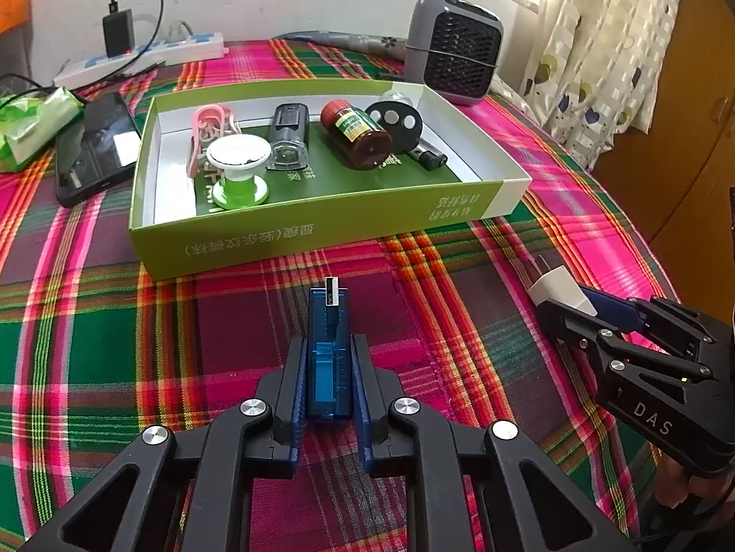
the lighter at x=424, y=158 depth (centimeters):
22
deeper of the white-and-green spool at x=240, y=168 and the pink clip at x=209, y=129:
pink clip
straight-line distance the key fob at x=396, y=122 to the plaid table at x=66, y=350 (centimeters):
25
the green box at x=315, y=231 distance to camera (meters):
0.15
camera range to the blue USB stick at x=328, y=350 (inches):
4
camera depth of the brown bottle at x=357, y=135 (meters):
0.19
